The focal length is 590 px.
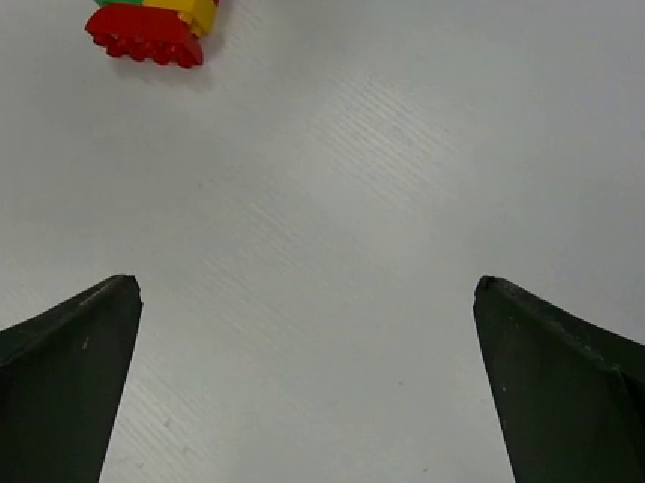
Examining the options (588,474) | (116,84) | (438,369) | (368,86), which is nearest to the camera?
(588,474)

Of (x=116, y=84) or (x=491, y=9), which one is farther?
(x=116, y=84)

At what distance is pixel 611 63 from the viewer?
1.037ft

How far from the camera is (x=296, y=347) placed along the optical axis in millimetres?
322

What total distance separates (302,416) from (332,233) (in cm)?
9.8

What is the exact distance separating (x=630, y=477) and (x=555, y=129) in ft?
0.872

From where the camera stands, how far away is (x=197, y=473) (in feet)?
1.054

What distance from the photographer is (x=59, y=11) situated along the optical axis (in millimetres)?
368

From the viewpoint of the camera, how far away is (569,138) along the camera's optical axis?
314 mm

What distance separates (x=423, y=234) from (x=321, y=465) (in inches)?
5.19

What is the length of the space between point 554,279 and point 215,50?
232 millimetres

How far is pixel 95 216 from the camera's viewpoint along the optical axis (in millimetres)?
347

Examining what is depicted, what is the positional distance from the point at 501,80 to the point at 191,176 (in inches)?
7.23

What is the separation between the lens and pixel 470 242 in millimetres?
316

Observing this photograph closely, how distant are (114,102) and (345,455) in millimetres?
244

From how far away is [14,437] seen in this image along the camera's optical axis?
90 mm

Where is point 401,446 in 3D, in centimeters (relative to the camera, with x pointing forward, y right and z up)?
(30.8, 4.0, -10.4)

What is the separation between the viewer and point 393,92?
33.1 cm

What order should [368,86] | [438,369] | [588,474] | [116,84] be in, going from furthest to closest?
[116,84], [368,86], [438,369], [588,474]

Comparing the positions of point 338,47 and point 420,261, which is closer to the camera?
point 420,261

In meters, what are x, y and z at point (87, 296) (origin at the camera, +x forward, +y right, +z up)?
(0.127, -0.051, -0.012)

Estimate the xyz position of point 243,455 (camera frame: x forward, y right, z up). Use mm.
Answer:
(319, -42, -113)

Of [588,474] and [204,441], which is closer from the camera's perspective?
[588,474]
